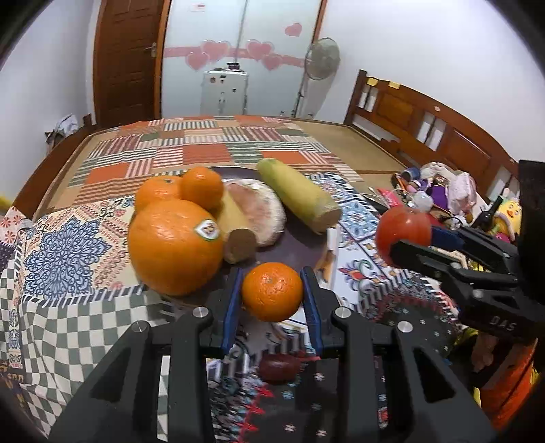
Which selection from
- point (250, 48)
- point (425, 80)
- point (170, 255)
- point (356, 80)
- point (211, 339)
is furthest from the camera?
point (250, 48)

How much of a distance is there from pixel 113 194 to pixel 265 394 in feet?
2.11

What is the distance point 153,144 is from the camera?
75.9 cm

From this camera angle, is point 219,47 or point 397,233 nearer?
point 397,233

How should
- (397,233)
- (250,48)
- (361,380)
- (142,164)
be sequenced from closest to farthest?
(361,380) → (397,233) → (142,164) → (250,48)

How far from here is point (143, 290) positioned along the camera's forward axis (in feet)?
0.48

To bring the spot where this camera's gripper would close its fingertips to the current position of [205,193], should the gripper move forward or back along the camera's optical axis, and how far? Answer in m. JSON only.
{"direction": "forward", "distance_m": 0.021}

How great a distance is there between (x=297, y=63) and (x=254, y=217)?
2.27 meters

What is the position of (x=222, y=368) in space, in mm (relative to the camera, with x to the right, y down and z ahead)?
(-35, 102, 115)

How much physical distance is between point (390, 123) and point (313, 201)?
143.3 centimetres

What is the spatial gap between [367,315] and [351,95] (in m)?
1.83

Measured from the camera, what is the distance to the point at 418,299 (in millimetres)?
180

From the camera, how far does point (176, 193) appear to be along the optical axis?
0.536 ft

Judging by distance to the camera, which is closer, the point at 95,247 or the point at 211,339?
the point at 211,339

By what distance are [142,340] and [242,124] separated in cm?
117.7

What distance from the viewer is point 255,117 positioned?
121.2 cm

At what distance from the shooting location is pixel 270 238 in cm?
18.9

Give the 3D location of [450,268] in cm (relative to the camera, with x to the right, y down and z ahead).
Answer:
(10.7, 2.9, 9.0)

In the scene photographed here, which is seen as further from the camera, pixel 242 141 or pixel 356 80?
pixel 356 80

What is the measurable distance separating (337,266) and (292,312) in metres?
0.12

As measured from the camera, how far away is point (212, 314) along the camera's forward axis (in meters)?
0.08

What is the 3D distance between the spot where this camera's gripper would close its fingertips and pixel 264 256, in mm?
57

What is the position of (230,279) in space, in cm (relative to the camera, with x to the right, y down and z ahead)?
(-2.3, 3.2, 10.6)

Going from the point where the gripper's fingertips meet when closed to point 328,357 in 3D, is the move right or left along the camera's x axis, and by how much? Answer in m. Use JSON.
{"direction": "right", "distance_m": 0.022}

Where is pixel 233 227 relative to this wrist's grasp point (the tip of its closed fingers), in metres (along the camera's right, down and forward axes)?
(-0.030, -0.029, 0.026)

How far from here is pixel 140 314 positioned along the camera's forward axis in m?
0.13

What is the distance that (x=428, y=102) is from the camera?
871 millimetres
